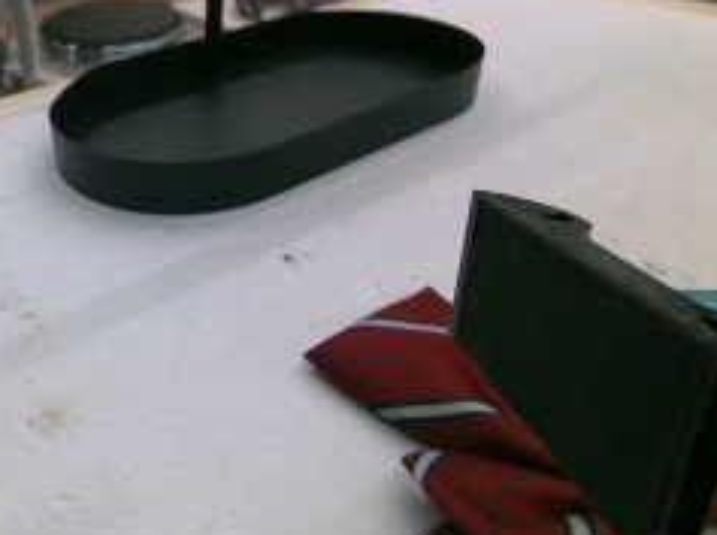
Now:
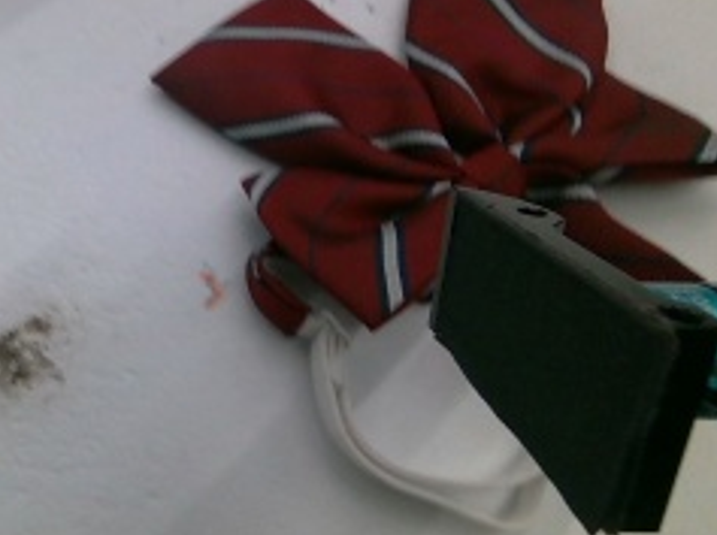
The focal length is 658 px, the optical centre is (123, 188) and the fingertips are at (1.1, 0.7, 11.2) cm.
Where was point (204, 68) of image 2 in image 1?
[356, 350]
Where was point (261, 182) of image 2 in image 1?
[424, 461]
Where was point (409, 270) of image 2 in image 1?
out of view
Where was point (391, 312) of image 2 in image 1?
out of view
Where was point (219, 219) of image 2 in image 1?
[378, 497]
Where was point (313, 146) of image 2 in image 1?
[475, 430]
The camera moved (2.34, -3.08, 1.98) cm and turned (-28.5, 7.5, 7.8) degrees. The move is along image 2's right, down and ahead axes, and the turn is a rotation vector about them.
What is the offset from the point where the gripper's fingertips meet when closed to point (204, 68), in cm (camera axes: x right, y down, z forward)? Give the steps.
Match in image 1: (356, 350)
Lens distortion: small
Corrected for the turn = (356, 350) rotated by (28.5, -7.5, -7.8) degrees = (261, -11)
Parallax in y = -11 − 68 = -79 px
Pixels from centre = -11 − 188 = -199 px
Depth = (focal length × move down − pixels from centre × move ahead) ÷ parallax = (658 × (-3.08) − (-199) × 1.98) ÷ (-79) = (-2026.64 − (-394.02)) ÷ (-79) = -1632.62 ÷ (-79) = 20.7 cm
Right of the camera = (x − centre x) × depth ÷ focal length = (204 − 123) × 20.7 ÷ 658 = 2.5 cm
Down from the camera = (y − centre y) × depth ÷ focal length = (68 − 188) × 20.7 ÷ 658 = -3.8 cm
Offset = (right, down, depth) − fingertips = (2.5, -3.8, 20.7) − (1.1, 0.7, 11.2) = (1.4, -4.5, 9.5) cm
Would closing now pinch that exact spot? no
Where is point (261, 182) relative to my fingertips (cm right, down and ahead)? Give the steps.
Match in image 1: (424, 461)
Lens distortion: small
Corrected for the turn = (424, 461) rotated by (28.5, -7.5, -7.8) degrees = (319, 82)
Parallax in y = 82 − 182 = -100 px
Pixels from centre = 82 − 188 = -106 px
Depth = (focal length × move down − pixels from centre × move ahead) ÷ parallax = (658 × (-3.08) − (-106) × 1.98) ÷ (-100) = (-2026.64 − (-209.88)) ÷ (-100) = -1816.76 ÷ (-100) = 18.2 cm
Right of the camera = (x − centre x) × depth ÷ focal length = (261 − 123) × 18.2 ÷ 658 = 3.8 cm
Down from the camera = (y − centre y) × depth ÷ focal length = (182 − 188) × 18.2 ÷ 658 = -0.2 cm
Offset = (right, down, depth) − fingertips = (3.8, -0.2, 18.2) − (1.1, 0.7, 11.2) = (2.7, -0.9, 7.0) cm
Would closing now pinch that exact spot? no
